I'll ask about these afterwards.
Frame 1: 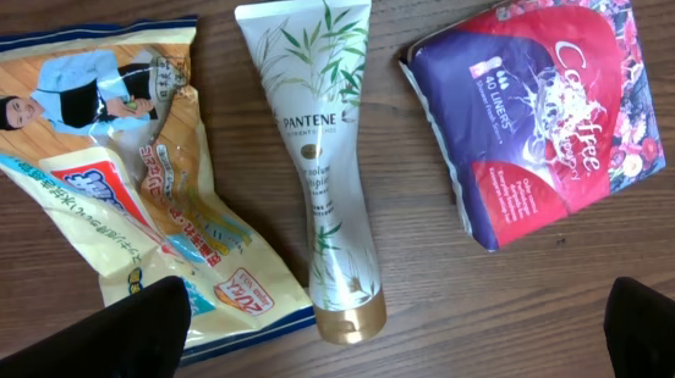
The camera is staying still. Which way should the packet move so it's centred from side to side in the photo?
left

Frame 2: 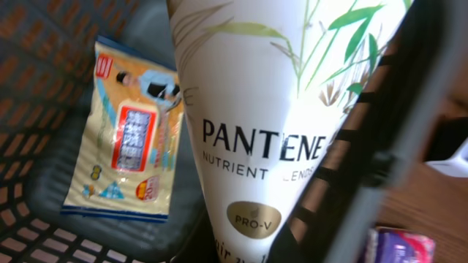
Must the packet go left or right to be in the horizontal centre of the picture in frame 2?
right

